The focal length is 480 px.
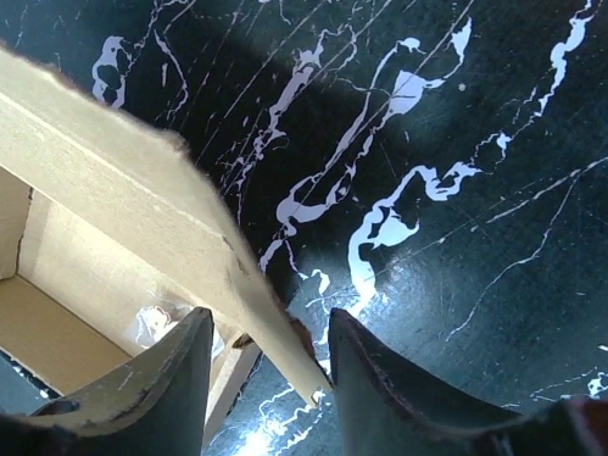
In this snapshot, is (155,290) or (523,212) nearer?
(523,212)

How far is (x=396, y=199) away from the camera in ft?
0.738

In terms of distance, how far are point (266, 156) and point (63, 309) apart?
0.176 m

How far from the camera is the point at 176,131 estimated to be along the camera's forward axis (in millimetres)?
254

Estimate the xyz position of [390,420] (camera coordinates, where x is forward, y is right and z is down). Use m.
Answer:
(0.069, 0.013, 0.028)

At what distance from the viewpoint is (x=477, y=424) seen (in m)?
0.063

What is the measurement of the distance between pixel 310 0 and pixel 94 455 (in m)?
0.215

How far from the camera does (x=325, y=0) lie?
21.8cm

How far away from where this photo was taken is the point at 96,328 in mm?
298

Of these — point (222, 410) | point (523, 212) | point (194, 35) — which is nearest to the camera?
point (523, 212)

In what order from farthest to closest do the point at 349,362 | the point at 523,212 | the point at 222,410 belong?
the point at 222,410 > the point at 523,212 > the point at 349,362

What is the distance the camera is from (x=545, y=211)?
20.7 cm

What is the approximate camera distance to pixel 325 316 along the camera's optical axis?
0.812 feet

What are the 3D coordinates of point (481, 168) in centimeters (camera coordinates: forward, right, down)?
(21.1, 7.6, -2.5)

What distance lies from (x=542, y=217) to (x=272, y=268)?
12.9cm

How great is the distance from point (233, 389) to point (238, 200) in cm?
10.8

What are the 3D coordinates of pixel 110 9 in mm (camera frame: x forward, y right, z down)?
(252, -102, -115)

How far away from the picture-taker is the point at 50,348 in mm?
273

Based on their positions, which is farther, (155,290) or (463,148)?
(155,290)

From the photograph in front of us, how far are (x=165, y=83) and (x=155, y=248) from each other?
0.352ft

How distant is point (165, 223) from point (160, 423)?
9.3 centimetres

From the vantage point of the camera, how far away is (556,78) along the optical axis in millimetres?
197
